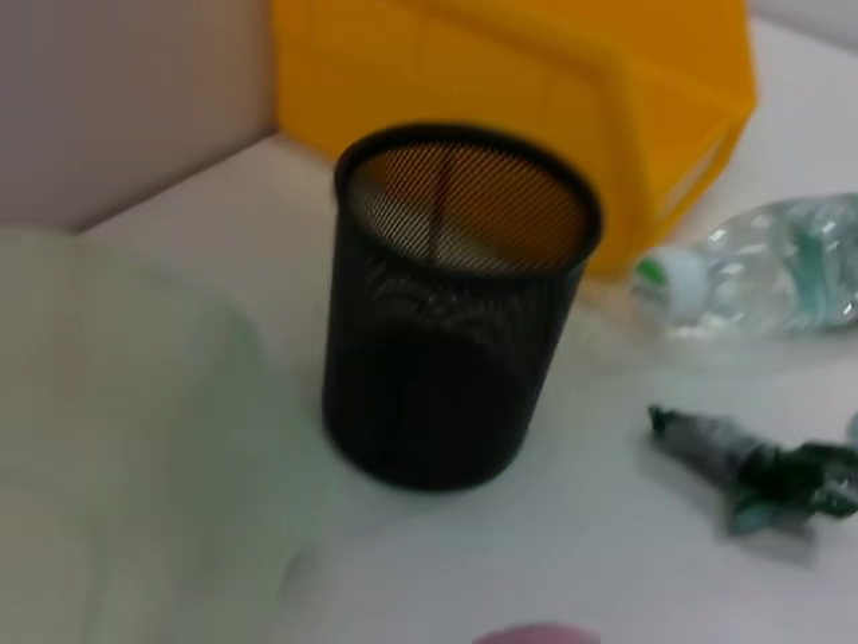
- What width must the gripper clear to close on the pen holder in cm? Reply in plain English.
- About 7.3cm, judging by the image.
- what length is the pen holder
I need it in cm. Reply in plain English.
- Roughly 12.5cm.
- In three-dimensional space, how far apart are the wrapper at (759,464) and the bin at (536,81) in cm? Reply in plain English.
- 17.2cm or so.
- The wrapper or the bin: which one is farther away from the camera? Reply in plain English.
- The bin is farther.
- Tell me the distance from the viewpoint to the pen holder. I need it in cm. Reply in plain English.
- Approximately 23.4cm.
